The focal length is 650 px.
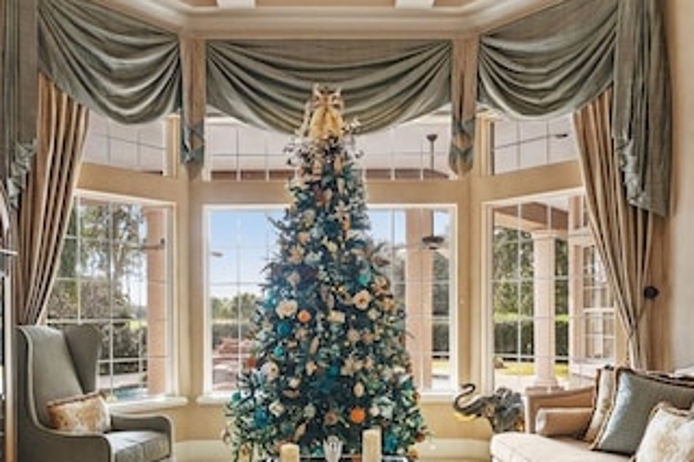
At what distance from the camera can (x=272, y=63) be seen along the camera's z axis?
17.3 feet

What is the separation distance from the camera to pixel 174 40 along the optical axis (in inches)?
205

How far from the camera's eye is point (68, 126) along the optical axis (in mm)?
4634

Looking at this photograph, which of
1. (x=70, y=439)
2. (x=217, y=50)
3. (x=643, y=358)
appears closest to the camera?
(x=70, y=439)

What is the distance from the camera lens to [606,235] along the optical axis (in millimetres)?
4644

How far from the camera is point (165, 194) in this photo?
5.49 meters

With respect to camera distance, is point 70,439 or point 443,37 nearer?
point 70,439

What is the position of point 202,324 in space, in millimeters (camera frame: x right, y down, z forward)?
(-1244, 810, 5474)

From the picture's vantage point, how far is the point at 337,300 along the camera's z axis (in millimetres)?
4130

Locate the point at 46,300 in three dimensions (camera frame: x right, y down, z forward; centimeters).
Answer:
(-207, 48, 435)

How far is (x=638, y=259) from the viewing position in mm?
4505

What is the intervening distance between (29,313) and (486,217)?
3664 mm

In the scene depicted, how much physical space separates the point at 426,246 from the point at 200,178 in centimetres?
202

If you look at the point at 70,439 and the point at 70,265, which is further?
the point at 70,265

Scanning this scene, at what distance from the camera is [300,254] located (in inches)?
165

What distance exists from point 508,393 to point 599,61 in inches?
95.0

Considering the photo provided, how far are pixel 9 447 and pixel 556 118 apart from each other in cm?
444

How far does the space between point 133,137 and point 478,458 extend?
12.9ft

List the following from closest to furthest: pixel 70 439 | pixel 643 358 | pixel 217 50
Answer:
pixel 70 439 < pixel 643 358 < pixel 217 50

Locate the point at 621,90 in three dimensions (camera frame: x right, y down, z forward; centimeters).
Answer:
(180, -90, 455)

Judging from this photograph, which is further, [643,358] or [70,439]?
[643,358]

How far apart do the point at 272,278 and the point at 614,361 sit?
2637mm

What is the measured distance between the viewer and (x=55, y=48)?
4.52 m
